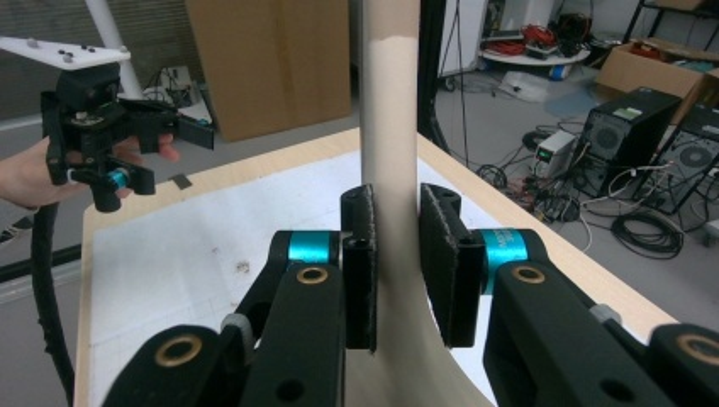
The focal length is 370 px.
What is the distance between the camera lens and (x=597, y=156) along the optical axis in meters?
1.493

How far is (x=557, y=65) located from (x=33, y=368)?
3.143 metres

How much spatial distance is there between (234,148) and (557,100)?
2009 mm

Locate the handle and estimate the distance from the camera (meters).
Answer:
[389,128], 0.094 meters

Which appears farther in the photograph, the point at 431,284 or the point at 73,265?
the point at 73,265

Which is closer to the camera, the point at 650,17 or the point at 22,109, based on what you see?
the point at 22,109

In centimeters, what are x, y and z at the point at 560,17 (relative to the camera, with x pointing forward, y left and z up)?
(283.7, -156.0, 143.7)

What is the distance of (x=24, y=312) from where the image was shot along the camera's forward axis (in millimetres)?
1201

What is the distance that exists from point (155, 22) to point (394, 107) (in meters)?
2.646

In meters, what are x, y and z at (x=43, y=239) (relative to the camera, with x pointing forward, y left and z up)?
(0.394, 0.341, -0.040)

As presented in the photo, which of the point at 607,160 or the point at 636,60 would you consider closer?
the point at 607,160

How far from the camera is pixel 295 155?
68.1cm

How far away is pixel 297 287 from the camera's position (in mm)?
64

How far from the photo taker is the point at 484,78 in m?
2.653

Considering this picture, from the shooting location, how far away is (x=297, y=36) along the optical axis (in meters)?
1.802

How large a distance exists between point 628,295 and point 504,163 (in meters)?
1.487

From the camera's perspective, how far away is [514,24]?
9.087 feet

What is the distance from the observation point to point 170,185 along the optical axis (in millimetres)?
621
